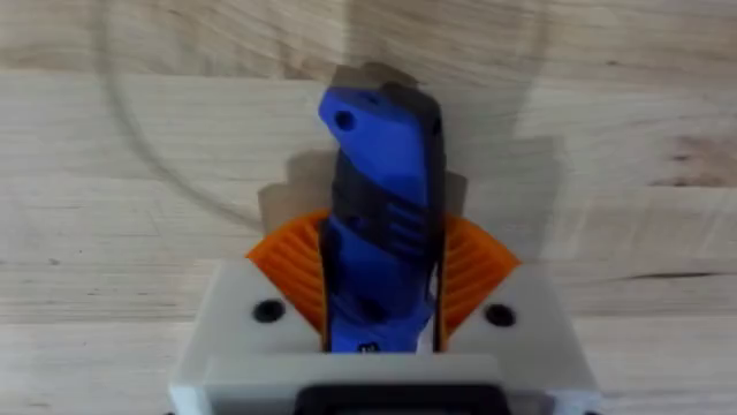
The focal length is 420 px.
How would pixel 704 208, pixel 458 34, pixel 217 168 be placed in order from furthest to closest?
pixel 704 208, pixel 217 168, pixel 458 34

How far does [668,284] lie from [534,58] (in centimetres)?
17.1

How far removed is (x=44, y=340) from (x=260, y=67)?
20.0cm

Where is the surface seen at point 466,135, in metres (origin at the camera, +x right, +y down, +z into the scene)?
(0.041, -0.029, 0.186)

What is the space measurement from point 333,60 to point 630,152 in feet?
0.47

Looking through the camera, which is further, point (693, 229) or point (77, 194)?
point (693, 229)

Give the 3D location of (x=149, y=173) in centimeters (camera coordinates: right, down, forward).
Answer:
(-9.8, -1.2, 18.3)

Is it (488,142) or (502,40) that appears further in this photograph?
(488,142)

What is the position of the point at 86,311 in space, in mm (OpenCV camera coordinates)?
(-151, 58, 222)

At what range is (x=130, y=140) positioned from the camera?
174 mm

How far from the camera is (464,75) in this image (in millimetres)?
171

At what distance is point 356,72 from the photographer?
0.549 feet

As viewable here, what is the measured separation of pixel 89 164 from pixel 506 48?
0.588ft

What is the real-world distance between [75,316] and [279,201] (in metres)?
0.13

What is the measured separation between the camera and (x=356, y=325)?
0.623ft

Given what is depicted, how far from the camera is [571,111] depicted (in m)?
0.18

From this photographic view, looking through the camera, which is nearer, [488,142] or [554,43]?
[554,43]

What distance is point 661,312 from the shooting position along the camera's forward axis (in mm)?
261

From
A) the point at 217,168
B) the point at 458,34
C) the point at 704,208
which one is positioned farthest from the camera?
the point at 704,208

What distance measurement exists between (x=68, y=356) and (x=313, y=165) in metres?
0.19

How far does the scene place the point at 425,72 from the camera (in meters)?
0.17

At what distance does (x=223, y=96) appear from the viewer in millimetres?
168

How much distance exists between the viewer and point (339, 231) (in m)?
0.18
